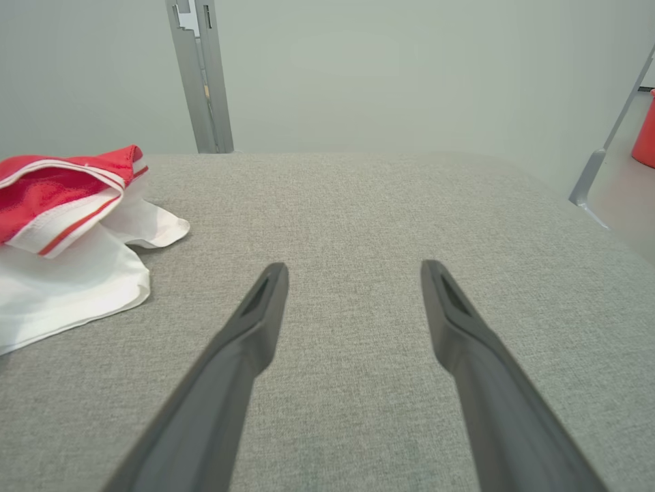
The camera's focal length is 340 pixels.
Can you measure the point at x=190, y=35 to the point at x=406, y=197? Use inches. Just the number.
20.6
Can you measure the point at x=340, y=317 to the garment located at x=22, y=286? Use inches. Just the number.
7.3
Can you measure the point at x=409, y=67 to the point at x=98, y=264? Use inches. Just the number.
26.6
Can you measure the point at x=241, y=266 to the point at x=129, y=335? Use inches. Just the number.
3.1
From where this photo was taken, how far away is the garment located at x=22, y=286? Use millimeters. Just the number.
194
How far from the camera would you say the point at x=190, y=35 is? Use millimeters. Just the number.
594
